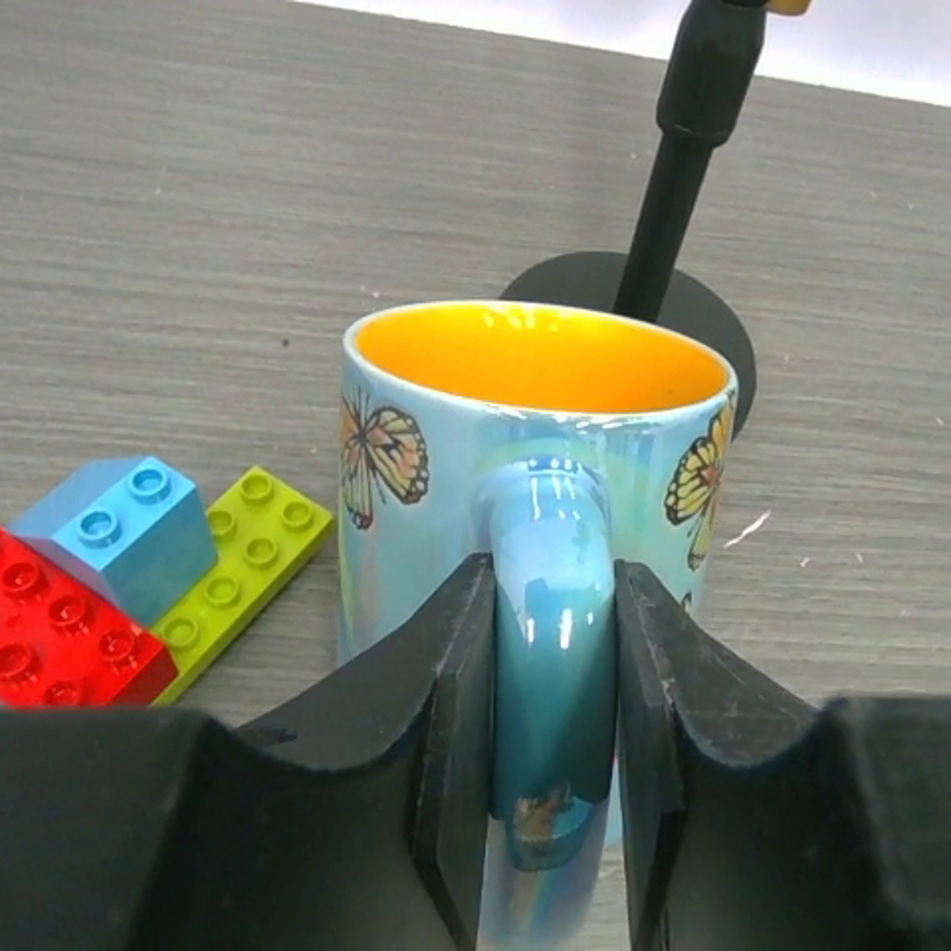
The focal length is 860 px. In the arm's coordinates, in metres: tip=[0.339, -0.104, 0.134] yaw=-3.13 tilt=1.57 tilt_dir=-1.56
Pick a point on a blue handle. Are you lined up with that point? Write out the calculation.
Blue handle: pixel (547, 516)
Going straight down, the gripper lands at: (550, 583)
Error right in the image ≈ -0.003 m
Error up in the image ≈ 0.001 m
Image right, in the arm's axes = (cos(yaw), sin(yaw)) = (cos(-3.13), sin(-3.13)) = (-1.000, -0.012)
Image up, in the arm's axes = (-sin(yaw), cos(yaw)) = (0.012, -1.000)
Move = error right × image right + error up × image up = -0.003 × (-1.000, -0.012) + 0.001 × (0.012, -1.000) = (0.003, -0.001) m
Goal = tip + move = (0.339, -0.104) + (0.003, -0.001) = (0.342, -0.105) m
Distance to move = √(0.003² + (-0.001)²) = 0.003 m
Lined up (within 0.02 m)? 0.003 < 0.02, so yes
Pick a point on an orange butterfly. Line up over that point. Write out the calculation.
Orange butterfly: pixel (385, 450)
Going straight down, the gripper lands at: (550, 583)
Error right in the image ≈ -0.031 m
Error up in the image ≈ 0.022 m
Image right, in the arm's axes = (cos(yaw), sin(yaw)) = (cos(-3.13), sin(-3.13)) = (-1.000, -0.012)
Image up, in the arm's axes = (-sin(yaw), cos(yaw)) = (0.012, -1.000)
Move = error right × image right + error up × image up = -0.031 × (-1.000, -0.012) + 0.022 × (0.012, -1.000) = (0.031, -0.022) m
Goal = tip + move = (0.339, -0.104) + (0.031, -0.022) = (0.370, -0.126) m
Distance to move = √(0.031² + (-0.022)²) = 0.038 m
Lined up before moving (within 0.02 m)? 0.038 ≥ 0.02, so no
